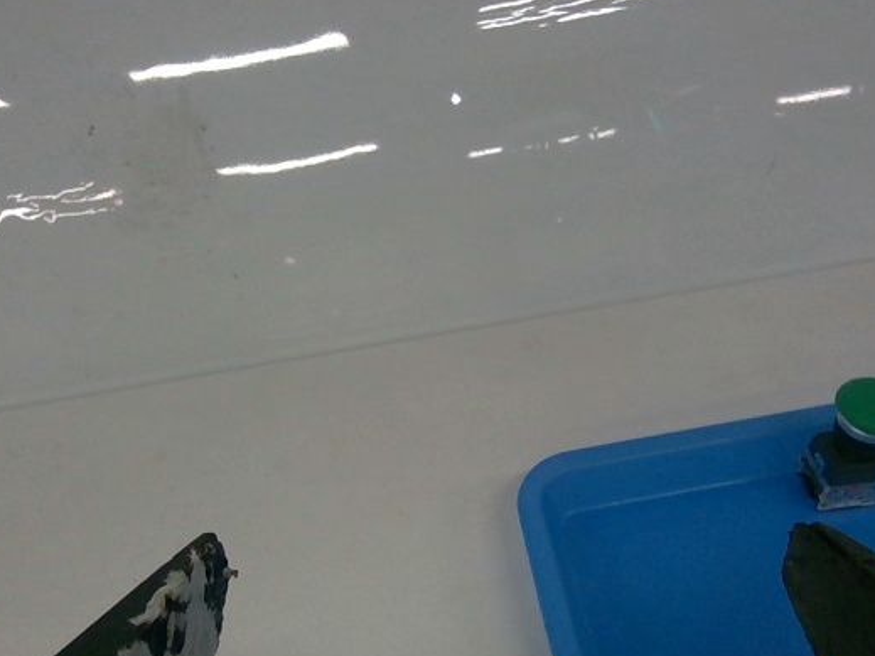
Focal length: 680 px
**Question:** Could you work out how far sideways the hand needs to shift to line up with the blue tray, in meters?
**Answer:** 0.107 meters to the right

**Question:** fingertips to the blue tray, forward component along the gripper's pointing direction only, in meters?
**Answer:** Roughly 0.215 meters

